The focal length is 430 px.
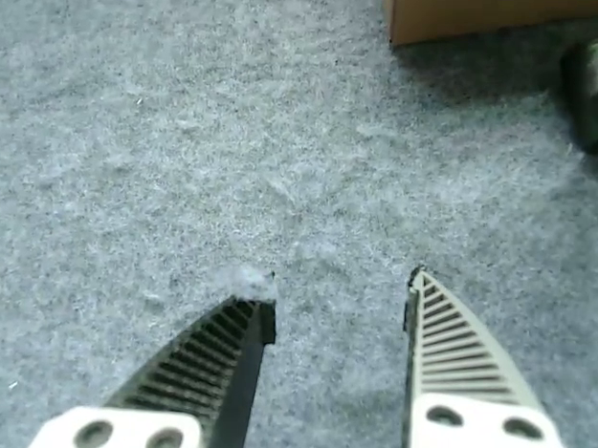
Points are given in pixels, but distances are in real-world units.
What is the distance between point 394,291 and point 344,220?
0.031 m

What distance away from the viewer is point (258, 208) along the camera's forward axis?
164 millimetres

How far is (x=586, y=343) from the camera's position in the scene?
0.438 feet

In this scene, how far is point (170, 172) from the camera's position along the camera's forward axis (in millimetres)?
174

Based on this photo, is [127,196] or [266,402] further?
[127,196]

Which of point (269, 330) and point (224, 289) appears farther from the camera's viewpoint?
point (224, 289)

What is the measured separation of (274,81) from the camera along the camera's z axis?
176 millimetres

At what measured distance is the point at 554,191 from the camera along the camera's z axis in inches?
5.74

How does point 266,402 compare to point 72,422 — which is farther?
point 266,402

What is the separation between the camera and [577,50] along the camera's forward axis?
0.145 metres

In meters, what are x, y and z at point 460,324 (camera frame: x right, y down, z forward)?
(0.038, 0.024, 0.102)

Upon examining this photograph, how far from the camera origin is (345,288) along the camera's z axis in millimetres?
150

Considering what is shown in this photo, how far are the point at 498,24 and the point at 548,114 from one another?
3.8 cm

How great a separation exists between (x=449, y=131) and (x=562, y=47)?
0.051 m

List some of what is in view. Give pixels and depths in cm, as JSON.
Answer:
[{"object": "dark sleeve", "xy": [588, 89], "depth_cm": 14.0}]

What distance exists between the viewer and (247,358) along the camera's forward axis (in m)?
0.104

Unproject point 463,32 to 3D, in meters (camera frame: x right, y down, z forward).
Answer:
(0.062, -0.072, 0.163)
